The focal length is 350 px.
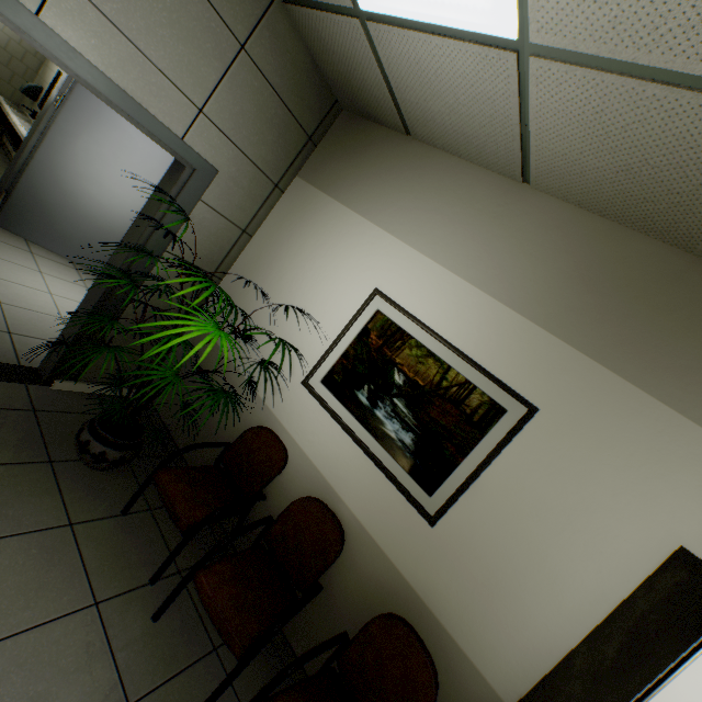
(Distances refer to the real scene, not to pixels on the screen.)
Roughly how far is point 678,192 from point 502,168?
960 mm

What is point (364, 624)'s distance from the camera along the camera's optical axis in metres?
1.88

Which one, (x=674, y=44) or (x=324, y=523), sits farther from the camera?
(x=324, y=523)

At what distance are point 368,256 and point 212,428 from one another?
191cm

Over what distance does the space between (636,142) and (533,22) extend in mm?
625

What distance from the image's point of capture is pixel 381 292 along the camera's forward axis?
8.12 feet

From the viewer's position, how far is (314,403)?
2.56 meters

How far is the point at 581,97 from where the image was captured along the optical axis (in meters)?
1.43

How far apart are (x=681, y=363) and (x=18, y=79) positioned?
11.3 metres

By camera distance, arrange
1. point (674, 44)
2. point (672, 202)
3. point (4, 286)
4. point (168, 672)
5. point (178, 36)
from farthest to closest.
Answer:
point (4, 286) → point (178, 36) → point (168, 672) → point (672, 202) → point (674, 44)

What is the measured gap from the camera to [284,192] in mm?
3174

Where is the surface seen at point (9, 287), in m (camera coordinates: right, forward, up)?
(-3.45, 3.55, 0.64)

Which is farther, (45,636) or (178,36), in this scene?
(178,36)

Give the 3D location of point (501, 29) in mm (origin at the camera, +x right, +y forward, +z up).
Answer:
(607, 1413, 1296)

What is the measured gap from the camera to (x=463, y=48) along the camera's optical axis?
5.33 ft

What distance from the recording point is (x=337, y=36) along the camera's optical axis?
221cm

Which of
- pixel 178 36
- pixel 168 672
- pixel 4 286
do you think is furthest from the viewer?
pixel 4 286

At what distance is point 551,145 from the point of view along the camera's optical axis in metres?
1.77

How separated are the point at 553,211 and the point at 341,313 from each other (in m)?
1.49

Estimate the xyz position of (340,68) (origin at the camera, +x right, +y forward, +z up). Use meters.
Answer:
(-0.07, 2.51, 2.02)

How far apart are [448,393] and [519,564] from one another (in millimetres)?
944

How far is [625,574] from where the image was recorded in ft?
5.30

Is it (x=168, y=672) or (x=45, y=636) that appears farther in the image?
(x=168, y=672)
